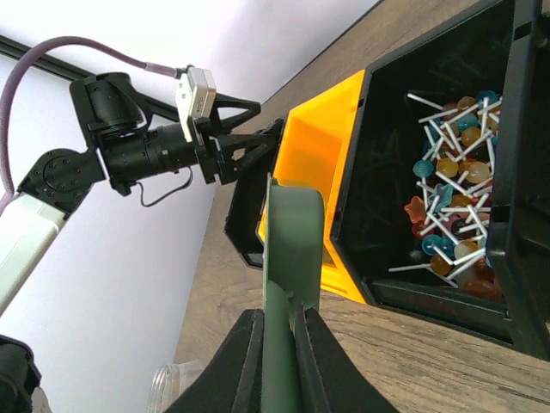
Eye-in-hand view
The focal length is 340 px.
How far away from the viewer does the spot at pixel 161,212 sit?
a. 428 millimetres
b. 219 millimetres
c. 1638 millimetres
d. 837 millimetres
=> d. 837 millimetres
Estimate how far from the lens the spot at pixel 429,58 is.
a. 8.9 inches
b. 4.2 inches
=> a. 8.9 inches
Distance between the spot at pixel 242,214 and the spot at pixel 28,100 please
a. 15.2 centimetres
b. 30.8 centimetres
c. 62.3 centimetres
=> c. 62.3 centimetres
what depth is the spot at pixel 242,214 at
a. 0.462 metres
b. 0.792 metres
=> a. 0.462 metres
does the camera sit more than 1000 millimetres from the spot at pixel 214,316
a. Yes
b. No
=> b. No
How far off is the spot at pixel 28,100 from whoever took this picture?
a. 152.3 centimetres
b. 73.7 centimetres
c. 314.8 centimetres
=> b. 73.7 centimetres
